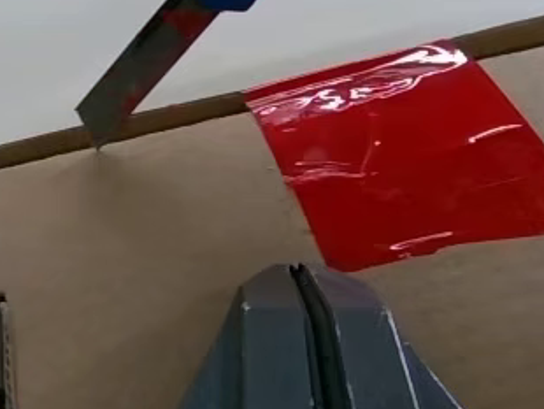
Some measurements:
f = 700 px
The point at <78, 251> has a depth from the camera of 116mm.
Between the point at <178, 127> and the point at <432, 278>, the distance is 60mm.
Given the point at <485, 239> and the point at <304, 111>, the farther one from the lens is the point at <304, 111>.
